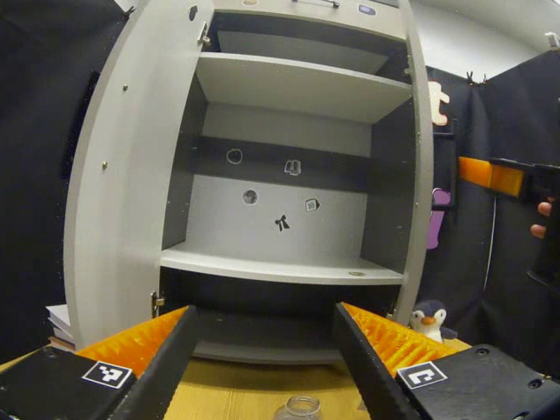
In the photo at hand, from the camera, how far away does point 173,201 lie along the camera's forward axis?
0.512 meters

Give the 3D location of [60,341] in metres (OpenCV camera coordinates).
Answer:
(-0.486, 0.359, 0.412)

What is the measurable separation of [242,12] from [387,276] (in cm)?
68.5

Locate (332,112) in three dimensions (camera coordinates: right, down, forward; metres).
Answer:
(0.138, -0.281, 0.665)

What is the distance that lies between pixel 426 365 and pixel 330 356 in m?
0.490

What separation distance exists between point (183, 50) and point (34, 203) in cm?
66.4

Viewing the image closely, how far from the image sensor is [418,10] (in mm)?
1076

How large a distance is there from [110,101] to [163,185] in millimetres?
211

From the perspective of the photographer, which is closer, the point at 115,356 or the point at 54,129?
the point at 115,356

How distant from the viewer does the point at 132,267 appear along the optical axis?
318 mm

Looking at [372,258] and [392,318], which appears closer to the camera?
[392,318]

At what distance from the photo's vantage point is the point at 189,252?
21.18 inches

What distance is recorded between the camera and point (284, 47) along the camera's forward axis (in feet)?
1.913

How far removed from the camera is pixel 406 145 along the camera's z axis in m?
0.523

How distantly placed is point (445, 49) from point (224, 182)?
1476mm

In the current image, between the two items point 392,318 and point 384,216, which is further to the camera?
point 384,216

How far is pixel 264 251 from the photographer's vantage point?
70.0cm

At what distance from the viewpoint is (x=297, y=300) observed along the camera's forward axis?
70.8cm

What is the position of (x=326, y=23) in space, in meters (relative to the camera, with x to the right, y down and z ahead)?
(0.108, -0.456, 0.473)

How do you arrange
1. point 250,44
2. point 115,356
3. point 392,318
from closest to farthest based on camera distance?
point 115,356
point 392,318
point 250,44

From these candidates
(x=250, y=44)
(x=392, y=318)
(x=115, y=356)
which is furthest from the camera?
(x=250, y=44)

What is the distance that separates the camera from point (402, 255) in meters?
0.500

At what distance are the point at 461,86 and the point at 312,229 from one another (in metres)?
1.072
